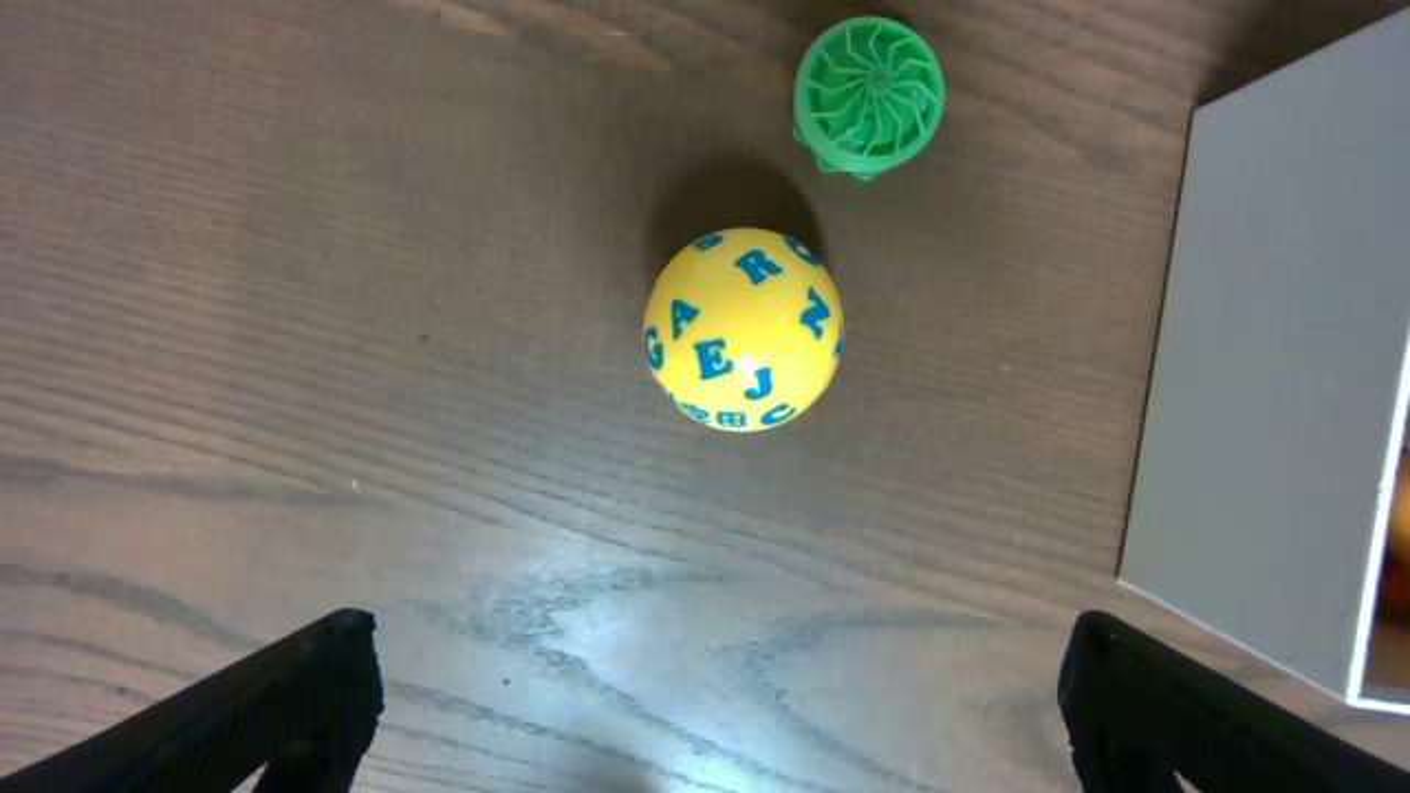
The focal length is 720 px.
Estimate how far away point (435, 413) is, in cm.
27.0
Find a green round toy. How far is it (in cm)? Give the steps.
Position in the image: (869, 89)
Edge pixels: (796, 98), (944, 98)
Size in pixels = 944 − 796 = 148 px
Physical size ≈ 5.1 cm
Distance from the camera = focal length × physical size ÷ size in pixels = 720 × 5.1 ÷ 148 = 24.8 cm
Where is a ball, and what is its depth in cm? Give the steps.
Position in the image: (741, 333)
Edge pixels: (743, 230), (743, 430)
Size in pixels = 430 − 230 = 200 px
Physical size ≈ 6.1 cm
Distance from the camera = focal length × physical size ÷ size in pixels = 720 × 6.1 ÷ 200 = 22.0 cm
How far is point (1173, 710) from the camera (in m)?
0.072
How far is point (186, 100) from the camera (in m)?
0.260
